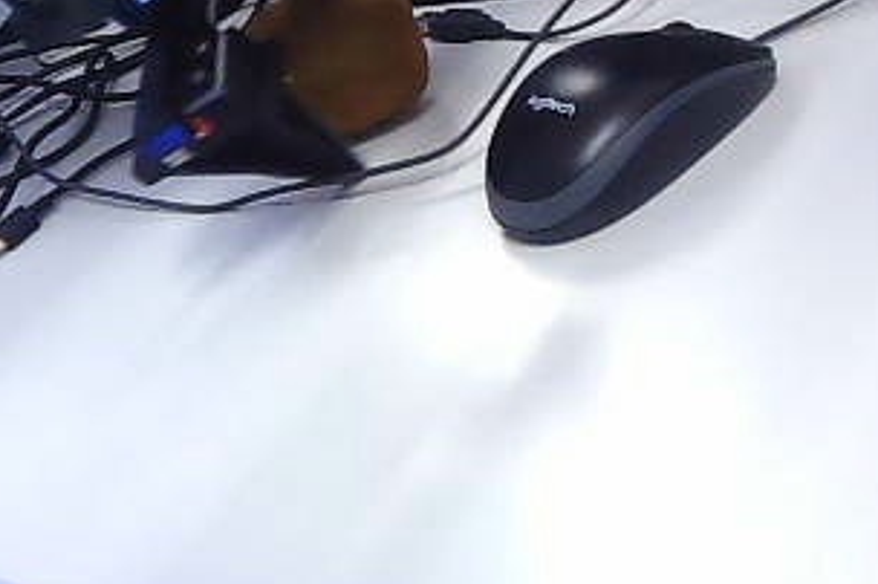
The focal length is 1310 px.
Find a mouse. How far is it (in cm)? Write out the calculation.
Position in the image: (616, 117)
Edges: (491, 207), (728, 37)
Size in the image = √((728 − 491)² + (207 − 37)²) = 292 px
True size ≈ 9.6 cm
Depth = focal length × true size ÷ size in the image = 1310 × 9.6 ÷ 292 = 43.1 cm
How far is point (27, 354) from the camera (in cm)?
44.9
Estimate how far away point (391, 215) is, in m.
0.45
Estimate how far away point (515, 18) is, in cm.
53.7
